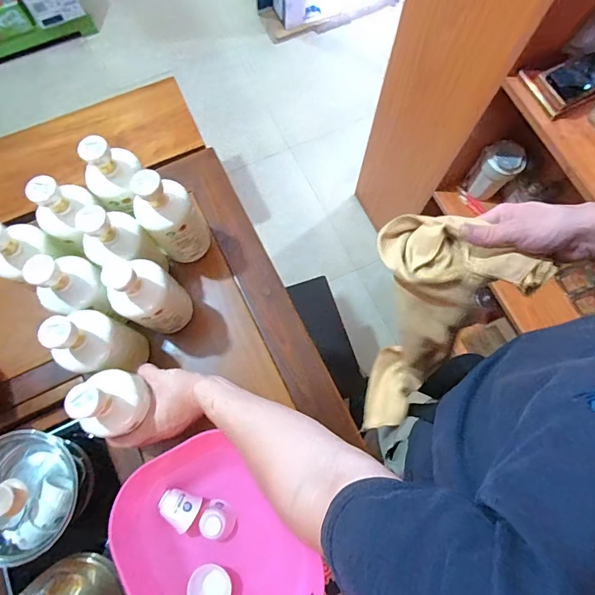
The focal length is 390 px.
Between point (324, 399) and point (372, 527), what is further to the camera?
point (324, 399)

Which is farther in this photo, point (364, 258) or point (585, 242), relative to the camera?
point (364, 258)

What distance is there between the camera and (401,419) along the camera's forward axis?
0.583 meters

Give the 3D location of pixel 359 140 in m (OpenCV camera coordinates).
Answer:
(0.270, -0.685, 1.718)

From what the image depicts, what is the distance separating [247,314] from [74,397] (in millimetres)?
288

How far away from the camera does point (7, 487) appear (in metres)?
0.514

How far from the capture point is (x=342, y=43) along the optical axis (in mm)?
1816

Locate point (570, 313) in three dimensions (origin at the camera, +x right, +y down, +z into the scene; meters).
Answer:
(0.638, 0.038, 0.920)

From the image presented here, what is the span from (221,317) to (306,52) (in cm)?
161.4

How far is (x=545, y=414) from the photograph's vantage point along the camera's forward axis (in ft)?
0.766

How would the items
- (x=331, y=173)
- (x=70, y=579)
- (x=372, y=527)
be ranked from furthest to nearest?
(x=331, y=173), (x=70, y=579), (x=372, y=527)

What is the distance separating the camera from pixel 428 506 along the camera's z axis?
223 millimetres

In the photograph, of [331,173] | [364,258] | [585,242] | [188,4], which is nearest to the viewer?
[585,242]

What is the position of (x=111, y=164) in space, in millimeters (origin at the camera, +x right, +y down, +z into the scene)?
(-265, -190, 562)

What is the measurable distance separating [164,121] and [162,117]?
13mm

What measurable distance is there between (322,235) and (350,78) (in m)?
0.807

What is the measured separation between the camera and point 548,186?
90.9 centimetres

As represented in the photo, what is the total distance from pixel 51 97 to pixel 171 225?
164.7 centimetres

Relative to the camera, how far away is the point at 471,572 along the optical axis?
0.569 ft

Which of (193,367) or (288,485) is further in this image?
(193,367)

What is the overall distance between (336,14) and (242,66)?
0.581m

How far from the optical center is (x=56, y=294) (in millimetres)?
516

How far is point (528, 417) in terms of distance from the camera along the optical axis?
24.6 cm
